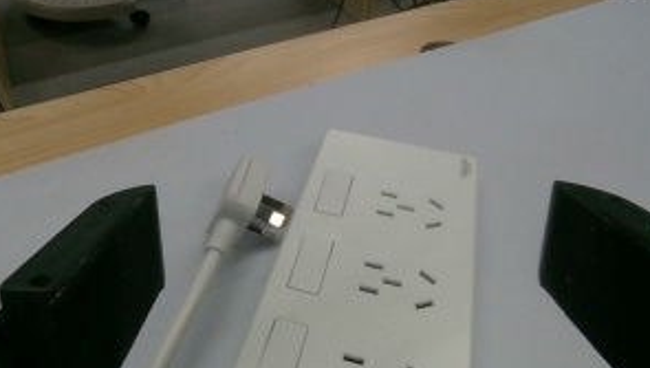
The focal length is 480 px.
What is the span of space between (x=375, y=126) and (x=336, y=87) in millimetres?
50

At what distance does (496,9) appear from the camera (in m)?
0.480

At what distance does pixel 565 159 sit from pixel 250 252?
20.2cm

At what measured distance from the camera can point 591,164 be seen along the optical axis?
11.89 inches

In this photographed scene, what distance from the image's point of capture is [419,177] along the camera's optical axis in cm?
25.0

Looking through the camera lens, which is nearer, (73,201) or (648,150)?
(73,201)

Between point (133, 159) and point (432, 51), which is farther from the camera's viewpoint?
point (432, 51)

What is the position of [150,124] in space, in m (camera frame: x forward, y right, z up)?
(0.338, -0.126, 0.043)

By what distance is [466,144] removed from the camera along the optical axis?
0.308 m

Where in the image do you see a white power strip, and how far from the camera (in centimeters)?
(373, 289), 20.2 centimeters

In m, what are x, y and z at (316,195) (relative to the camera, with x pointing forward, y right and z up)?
(0.238, -0.005, -0.005)

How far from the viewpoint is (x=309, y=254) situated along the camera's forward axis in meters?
0.212

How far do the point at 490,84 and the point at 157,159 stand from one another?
0.788 feet

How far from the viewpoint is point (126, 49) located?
148.0 centimetres

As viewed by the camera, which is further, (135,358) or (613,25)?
(613,25)

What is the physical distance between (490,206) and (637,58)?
0.741 feet

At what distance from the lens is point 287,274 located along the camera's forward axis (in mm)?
205

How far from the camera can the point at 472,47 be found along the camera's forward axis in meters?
0.390

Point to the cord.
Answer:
(172, 340)
